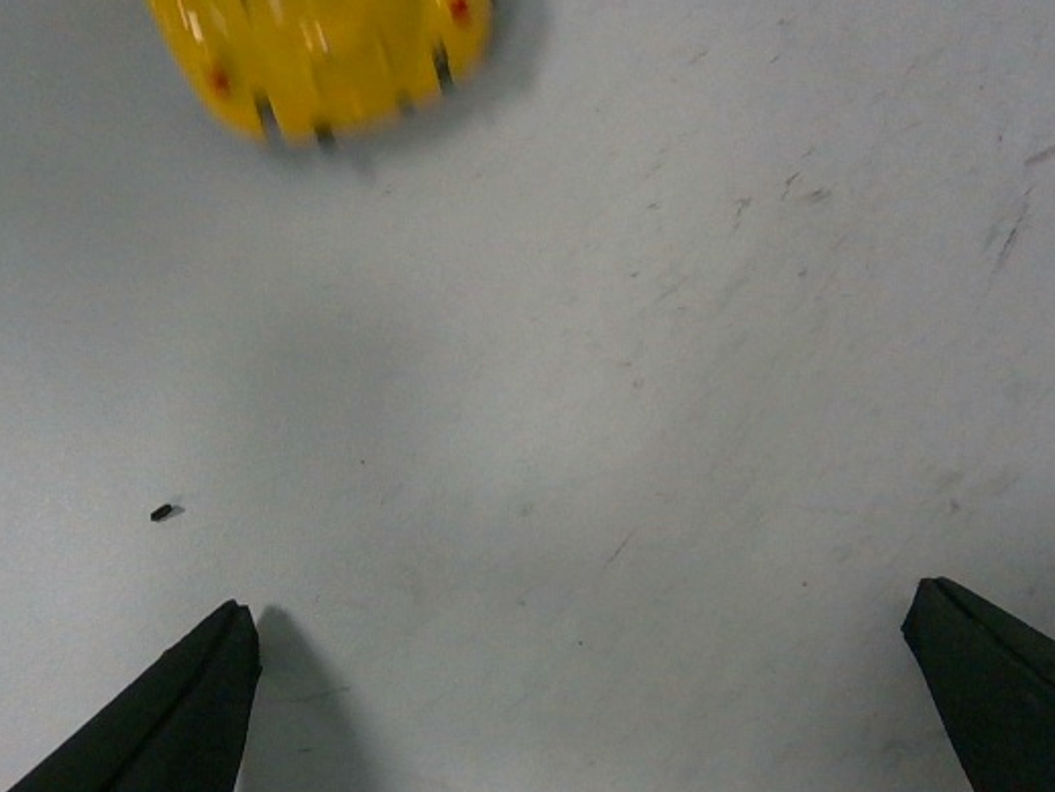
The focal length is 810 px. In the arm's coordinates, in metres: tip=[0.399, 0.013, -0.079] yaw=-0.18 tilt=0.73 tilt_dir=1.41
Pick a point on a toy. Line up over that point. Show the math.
Toy: at (308, 37)
Spot straight below the gripper: (545, 614)
Offset right in the picture ≈ -0.031 m
Offset up in the picture ≈ 0.072 m
Picture right, in the arm's axes = (cos(yaw), sin(yaw)) = (cos(-0.18), sin(-0.18)) = (0.984, -0.179)
Picture up, in the arm's axes = (-sin(yaw), cos(yaw)) = (0.179, 0.984)
Move = offset right × picture right + offset up × picture up = -0.031 × (0.984, -0.179) + 0.072 × (0.179, 0.984) = (-0.018, 0.076) m
Goal = tip + move = (0.399, 0.013) + (-0.018, 0.076) = (0.381, 0.089) m
Distance to move = √((-0.018)² + 0.076²) = 0.078 m
Lined up before moving (within 0.02 m)? 0.078 ≥ 0.02, so no
